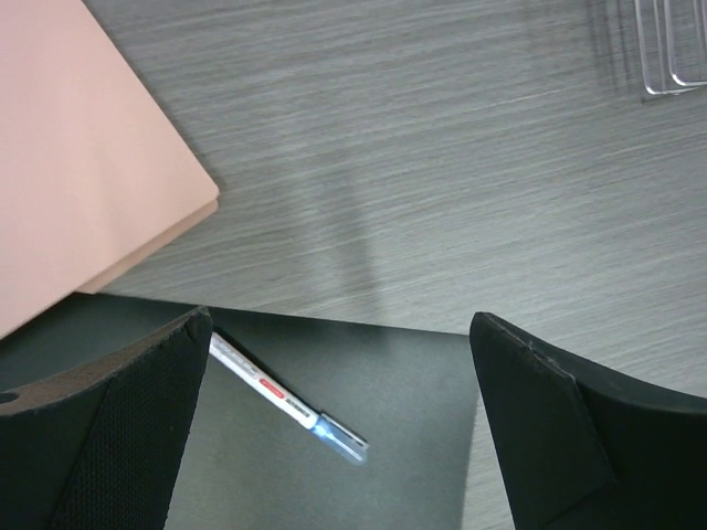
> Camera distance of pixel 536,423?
Approximately 101 millimeters.
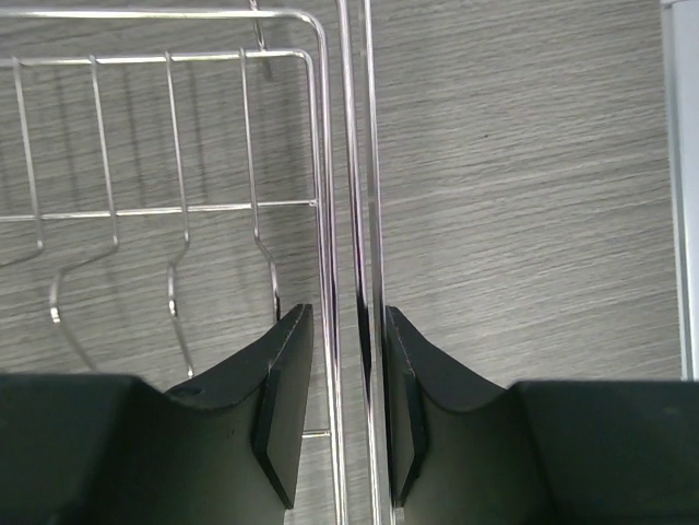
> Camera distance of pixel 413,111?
Approximately 210 millimeters.
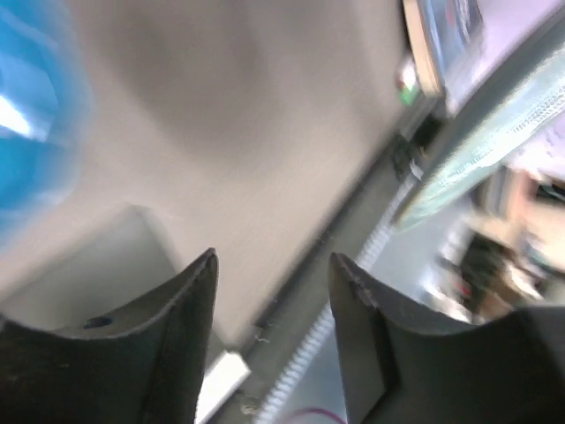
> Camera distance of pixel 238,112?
Approximately 319 millimeters.
